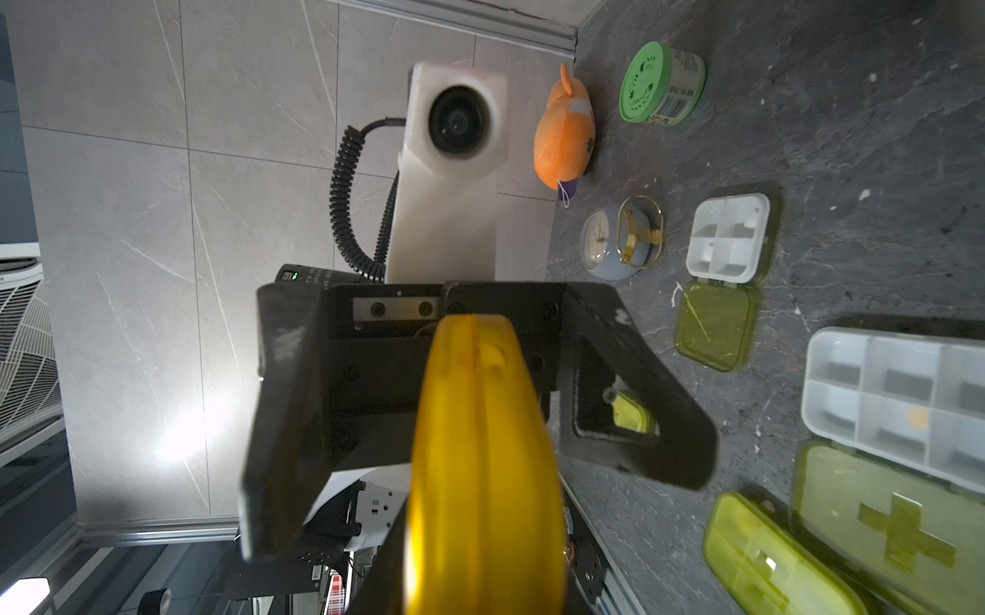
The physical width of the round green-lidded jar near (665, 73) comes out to 3 inches.
